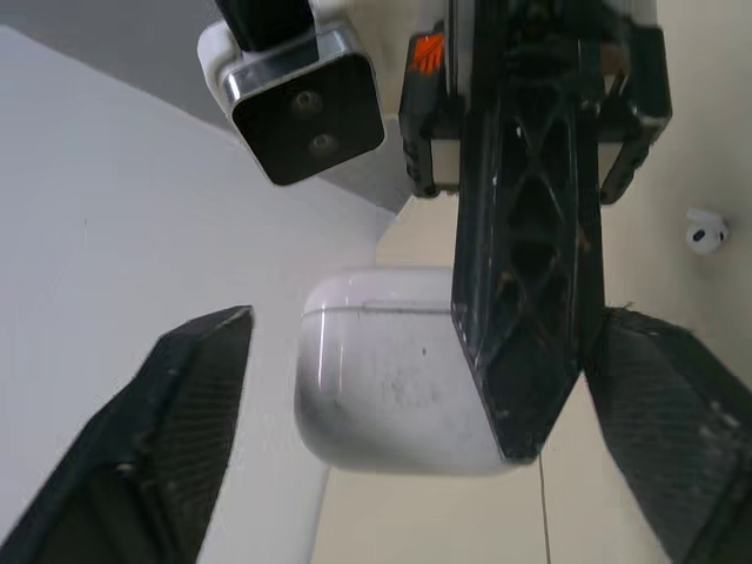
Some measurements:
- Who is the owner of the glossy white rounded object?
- The photo does not show this.
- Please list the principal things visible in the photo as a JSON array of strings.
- ["white earbud case", "white earbud", "black lattice-patterned gripper finger", "two dark gripper fingers in the foreground", "camera module with a black face", "pale tabletop"]
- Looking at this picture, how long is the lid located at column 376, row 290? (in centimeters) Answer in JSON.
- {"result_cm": 2.8}
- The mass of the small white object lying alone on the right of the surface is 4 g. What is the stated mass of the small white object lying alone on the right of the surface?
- 4 g.
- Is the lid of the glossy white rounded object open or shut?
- Shut.
